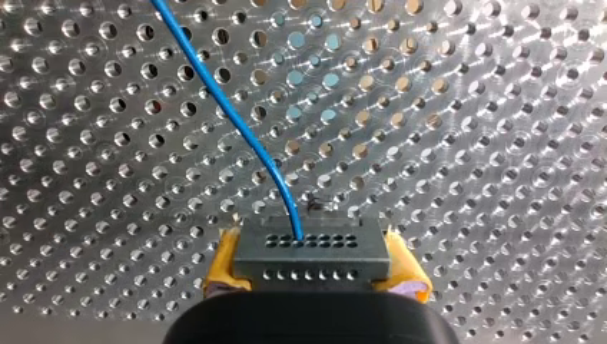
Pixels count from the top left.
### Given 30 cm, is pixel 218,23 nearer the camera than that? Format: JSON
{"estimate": true}

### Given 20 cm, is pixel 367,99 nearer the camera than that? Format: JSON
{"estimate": false}

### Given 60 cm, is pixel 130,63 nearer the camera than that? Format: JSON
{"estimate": true}

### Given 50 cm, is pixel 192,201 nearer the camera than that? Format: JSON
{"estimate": true}

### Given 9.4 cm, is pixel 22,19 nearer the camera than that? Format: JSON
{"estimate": false}

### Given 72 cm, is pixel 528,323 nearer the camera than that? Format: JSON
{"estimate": true}

